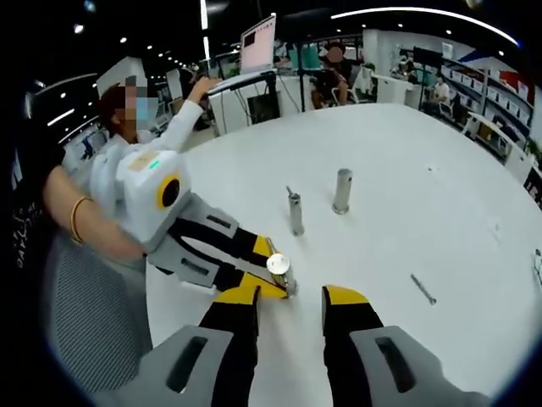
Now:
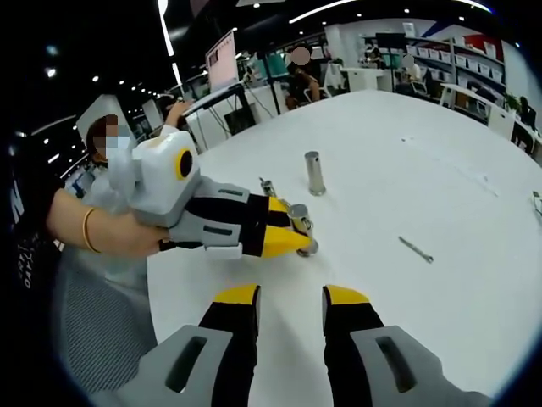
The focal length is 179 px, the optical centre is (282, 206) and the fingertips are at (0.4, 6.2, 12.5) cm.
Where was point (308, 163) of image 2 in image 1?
[339, 180]
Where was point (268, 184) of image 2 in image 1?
[296, 198]
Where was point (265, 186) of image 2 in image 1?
[293, 200]
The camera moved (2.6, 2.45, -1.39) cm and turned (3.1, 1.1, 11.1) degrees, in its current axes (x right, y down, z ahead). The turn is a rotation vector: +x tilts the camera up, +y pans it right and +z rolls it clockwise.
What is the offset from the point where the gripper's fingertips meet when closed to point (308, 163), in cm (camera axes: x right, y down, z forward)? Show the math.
In image 1: (339, 180)
Lens distortion: too large to triangulate
Estimated depth ≈ 23.3 cm
Right of the camera = (x − centre x) × depth ÷ focal length = (308 − 282) × 23.3 ÷ 179 = 3.4 cm
Down from the camera = (y − centre y) × depth ÷ focal length = (163 − 206) × 23.3 ÷ 179 = -5.6 cm
From the fingertips = (right, down, depth) − fingertips = (3.4, -5.6, 23.3) − (0.4, 6.2, 12.5) = (3.0, -11.8, 10.8) cm
Would the fingertips close on that exact spot? no
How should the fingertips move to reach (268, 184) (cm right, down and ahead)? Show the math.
In image 1: (296, 198)
Lens distortion: small
Without the rotation = (296, 198) rotated by (-3.1, -1.1, -11.1) degrees = (292, 205)
Disparity in x = 292 − 268 = 24 px
Pixels from centre = 292 − 282 = 10 px
Depth = (focal length × move right − pixels from centre × move ahead) ÷ disparity = (179 × 2.6 − 10 × (-1.39)) ÷ 24 = (465.4 − (-13.9)) ÷ 24 = 479.3 ÷ 24 = 20.0 cm
Right of the camera = (x − centre x) × depth ÷ focal length = (268 − 282) × 20.0 ÷ 179 = -1.6 cm
Down from the camera = (y − centre y) × depth ÷ focal length = (184 − 206) × 20.0 ÷ 179 = -2.5 cm
From the fingertips = (right, down, depth) − fingertips = (-1.6, -2.5, 20.0) − (0.4, 6.2, 12.5) = (-2.0, -8.7, 7.5) cm
Would the fingertips close on that exact spot? no
